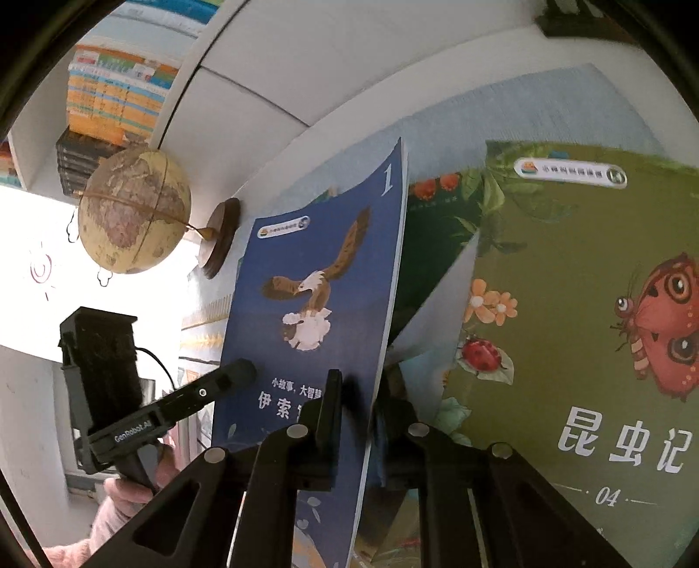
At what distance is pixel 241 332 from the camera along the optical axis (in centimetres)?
20.9

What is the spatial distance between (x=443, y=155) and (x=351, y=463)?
0.179 meters

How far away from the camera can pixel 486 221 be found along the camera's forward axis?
0.104m

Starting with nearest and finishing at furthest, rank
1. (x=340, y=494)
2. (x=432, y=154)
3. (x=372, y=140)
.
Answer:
(x=340, y=494) < (x=432, y=154) < (x=372, y=140)

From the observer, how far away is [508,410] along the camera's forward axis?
3.31 inches

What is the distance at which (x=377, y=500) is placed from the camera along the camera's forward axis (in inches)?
4.57

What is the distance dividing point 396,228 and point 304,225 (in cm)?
9.4

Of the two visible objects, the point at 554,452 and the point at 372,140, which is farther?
the point at 372,140

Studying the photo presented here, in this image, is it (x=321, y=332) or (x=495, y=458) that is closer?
(x=495, y=458)

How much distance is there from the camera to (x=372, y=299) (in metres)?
0.130

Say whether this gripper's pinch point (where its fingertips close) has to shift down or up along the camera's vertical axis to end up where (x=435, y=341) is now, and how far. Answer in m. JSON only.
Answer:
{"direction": "up", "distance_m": 0.022}

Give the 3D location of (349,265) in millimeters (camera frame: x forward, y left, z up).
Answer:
(154, 1, 25)

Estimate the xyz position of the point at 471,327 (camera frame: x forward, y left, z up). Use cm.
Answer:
(10.1, -4.8, -0.7)

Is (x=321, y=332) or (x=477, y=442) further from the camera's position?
(x=321, y=332)

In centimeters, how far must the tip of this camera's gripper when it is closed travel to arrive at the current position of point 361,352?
1.7

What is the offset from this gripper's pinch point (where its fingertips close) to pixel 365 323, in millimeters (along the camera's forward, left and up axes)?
(1, -6, 29)

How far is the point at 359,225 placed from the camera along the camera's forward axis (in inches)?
6.15

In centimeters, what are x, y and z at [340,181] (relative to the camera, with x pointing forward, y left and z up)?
(20.4, 0.9, 10.5)

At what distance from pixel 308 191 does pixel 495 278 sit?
197mm

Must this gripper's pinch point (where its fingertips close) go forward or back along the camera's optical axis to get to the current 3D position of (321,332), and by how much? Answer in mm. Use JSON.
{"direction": "forward", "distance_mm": 29}

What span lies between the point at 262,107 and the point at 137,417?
34.4 centimetres

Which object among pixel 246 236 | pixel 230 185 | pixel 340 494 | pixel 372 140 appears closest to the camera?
pixel 340 494

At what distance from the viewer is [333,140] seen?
236 mm

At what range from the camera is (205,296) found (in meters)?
0.401

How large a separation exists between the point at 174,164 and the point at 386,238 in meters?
0.350

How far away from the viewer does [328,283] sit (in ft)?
0.541

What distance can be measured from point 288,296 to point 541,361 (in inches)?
6.27
